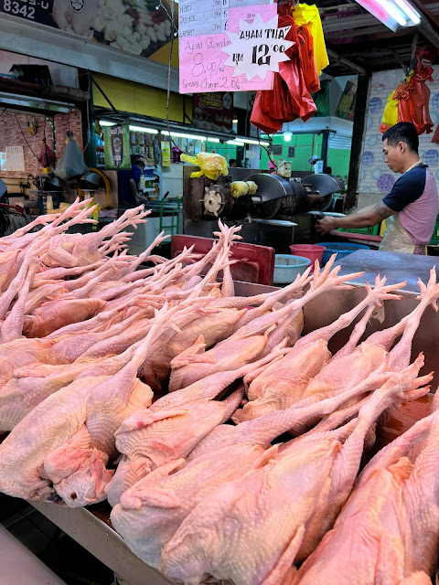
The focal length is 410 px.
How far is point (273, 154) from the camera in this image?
1698 cm

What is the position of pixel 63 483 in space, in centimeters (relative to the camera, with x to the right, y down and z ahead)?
(-45, 55, 118)

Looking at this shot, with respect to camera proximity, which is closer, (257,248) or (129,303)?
(129,303)

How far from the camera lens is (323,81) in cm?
1335

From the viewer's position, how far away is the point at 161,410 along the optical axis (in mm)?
1277

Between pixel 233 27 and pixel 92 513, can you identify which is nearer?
pixel 92 513

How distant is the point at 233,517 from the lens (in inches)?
36.1

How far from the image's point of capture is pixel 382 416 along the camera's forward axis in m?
1.42

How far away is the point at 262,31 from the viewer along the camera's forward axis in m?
2.72

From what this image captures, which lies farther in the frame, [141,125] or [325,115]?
[325,115]

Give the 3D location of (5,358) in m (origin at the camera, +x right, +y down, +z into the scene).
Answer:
(-0.84, 0.26, 1.61)

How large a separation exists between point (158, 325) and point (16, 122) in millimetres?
10778

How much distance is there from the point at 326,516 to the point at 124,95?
11.5 m

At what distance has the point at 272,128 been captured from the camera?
3.61m

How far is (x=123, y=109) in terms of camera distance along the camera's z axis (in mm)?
10656

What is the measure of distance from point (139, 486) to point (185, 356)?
0.63 m

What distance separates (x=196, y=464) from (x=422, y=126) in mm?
6669

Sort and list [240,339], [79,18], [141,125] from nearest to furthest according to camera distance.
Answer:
[240,339], [79,18], [141,125]

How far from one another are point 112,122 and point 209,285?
873cm

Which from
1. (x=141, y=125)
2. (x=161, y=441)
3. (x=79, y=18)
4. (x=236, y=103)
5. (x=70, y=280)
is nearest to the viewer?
(x=161, y=441)

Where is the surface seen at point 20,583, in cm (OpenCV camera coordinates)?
(-75, 110, 154)

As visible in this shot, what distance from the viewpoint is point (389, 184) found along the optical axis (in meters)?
8.38

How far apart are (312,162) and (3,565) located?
444 inches
